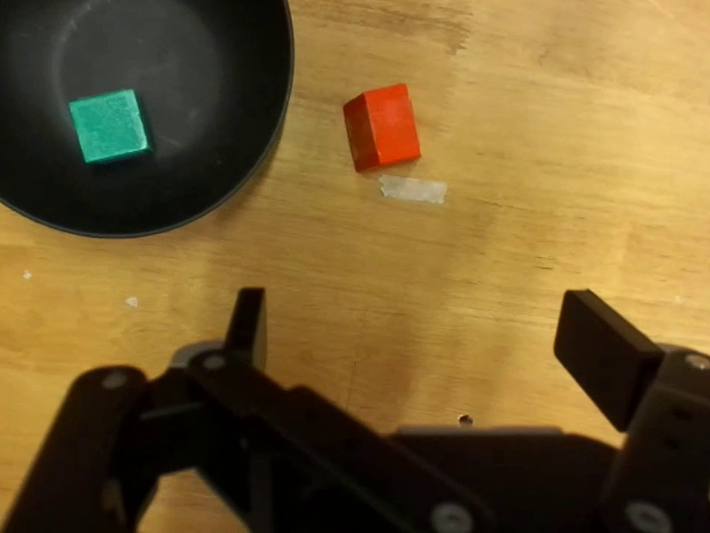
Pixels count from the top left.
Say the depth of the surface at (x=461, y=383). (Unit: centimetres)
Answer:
36.0 centimeters.
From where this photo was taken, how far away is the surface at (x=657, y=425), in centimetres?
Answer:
9.2 centimeters.
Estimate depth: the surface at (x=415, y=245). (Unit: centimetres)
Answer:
34.9 centimeters.
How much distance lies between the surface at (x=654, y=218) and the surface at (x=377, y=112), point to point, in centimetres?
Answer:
20.0 centimeters.
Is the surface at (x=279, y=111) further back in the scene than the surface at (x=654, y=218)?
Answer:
No.
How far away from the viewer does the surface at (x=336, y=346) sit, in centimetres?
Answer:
34.9 centimeters.
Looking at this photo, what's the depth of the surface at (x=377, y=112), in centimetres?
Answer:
30.5 centimeters.
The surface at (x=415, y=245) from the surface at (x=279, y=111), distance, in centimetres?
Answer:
12.4 centimeters.
